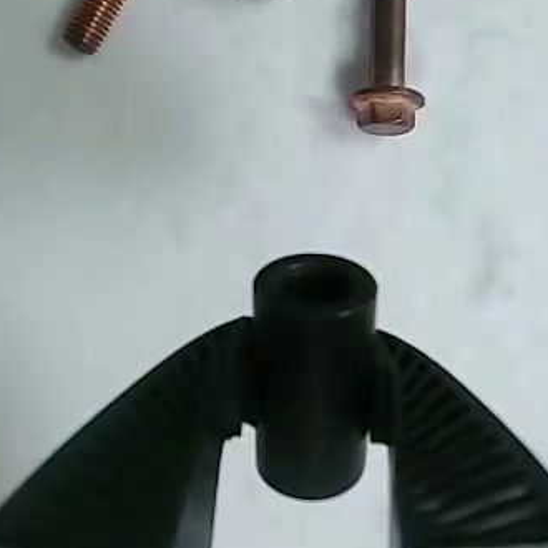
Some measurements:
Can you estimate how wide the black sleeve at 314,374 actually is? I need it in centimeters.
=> Roughly 2.1 cm.
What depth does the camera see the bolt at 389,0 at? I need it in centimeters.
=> Maybe 20.4 cm.
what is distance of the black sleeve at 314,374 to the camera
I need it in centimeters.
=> Approximately 12.0 cm.
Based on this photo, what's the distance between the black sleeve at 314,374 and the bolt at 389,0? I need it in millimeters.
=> Roughly 123 mm in a straight line.
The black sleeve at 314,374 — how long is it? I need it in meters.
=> I'd guess 0.043 m.
